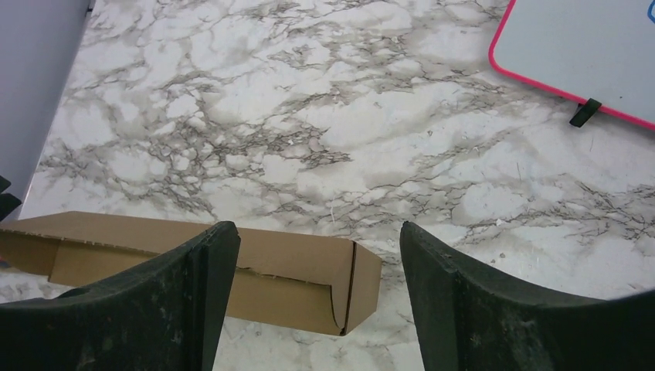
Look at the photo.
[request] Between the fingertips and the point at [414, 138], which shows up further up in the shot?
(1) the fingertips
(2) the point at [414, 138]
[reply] 2
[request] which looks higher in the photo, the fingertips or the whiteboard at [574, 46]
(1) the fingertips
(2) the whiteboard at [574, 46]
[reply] 2
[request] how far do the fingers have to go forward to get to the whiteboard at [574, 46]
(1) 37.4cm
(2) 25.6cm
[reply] 2
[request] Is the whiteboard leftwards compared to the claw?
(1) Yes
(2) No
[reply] 2
